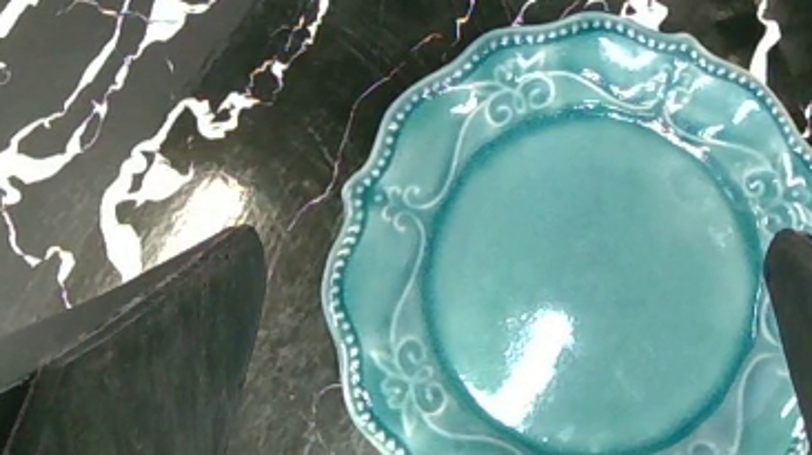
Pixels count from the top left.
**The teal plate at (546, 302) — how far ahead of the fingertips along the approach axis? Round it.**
approximately 4 in

